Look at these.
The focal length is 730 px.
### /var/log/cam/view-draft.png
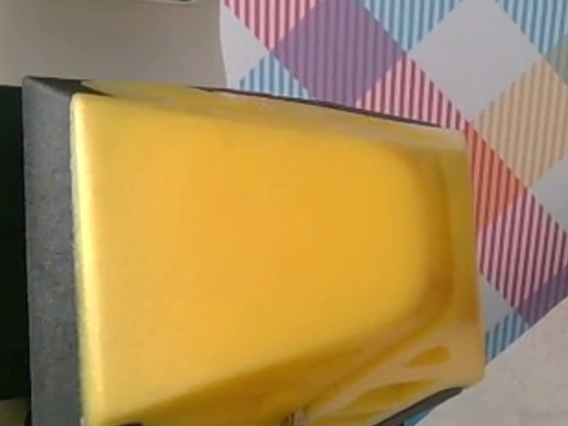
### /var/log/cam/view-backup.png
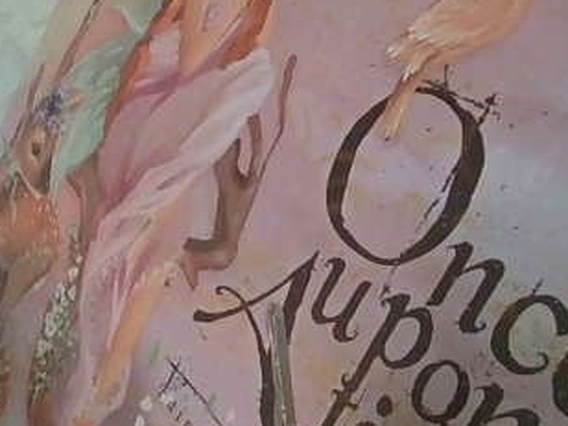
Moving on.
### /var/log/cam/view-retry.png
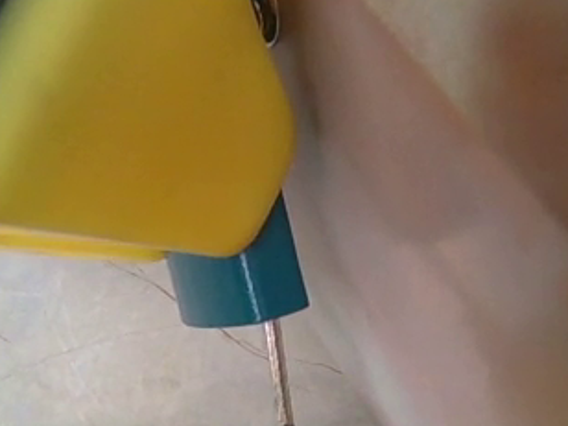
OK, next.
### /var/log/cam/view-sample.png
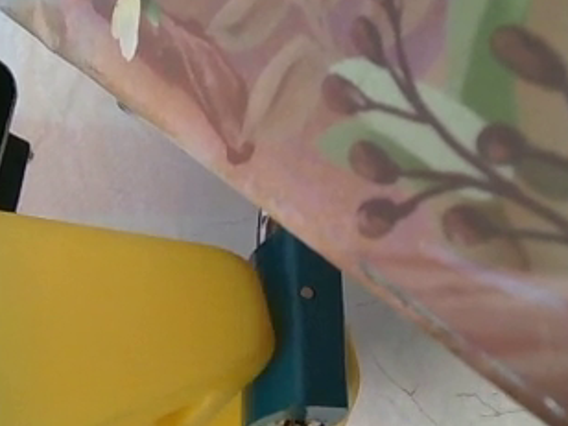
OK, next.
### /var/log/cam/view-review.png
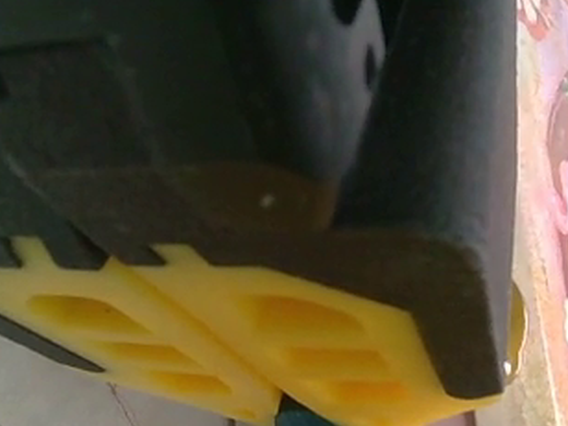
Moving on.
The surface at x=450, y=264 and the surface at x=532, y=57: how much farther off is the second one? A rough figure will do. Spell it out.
ten centimetres

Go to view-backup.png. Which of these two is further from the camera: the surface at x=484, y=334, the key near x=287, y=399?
the key near x=287, y=399

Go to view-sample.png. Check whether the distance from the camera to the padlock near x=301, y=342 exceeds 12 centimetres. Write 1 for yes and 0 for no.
0

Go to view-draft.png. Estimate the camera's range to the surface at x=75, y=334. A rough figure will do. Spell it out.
seven centimetres

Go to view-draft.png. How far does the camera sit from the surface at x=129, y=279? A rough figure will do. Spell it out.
seven centimetres

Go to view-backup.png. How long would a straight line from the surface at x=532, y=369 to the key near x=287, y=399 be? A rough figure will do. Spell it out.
four centimetres

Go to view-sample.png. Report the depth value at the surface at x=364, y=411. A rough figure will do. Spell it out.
eighteen centimetres

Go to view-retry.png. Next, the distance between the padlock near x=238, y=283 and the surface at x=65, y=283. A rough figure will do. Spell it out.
ten centimetres

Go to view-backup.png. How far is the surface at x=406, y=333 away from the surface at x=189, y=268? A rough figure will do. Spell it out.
five centimetres

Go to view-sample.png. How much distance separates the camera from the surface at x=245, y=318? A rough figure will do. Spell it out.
nine centimetres

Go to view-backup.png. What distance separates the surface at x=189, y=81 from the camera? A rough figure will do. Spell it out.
fifteen centimetres

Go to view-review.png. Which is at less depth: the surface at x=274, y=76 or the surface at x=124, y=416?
the surface at x=274, y=76

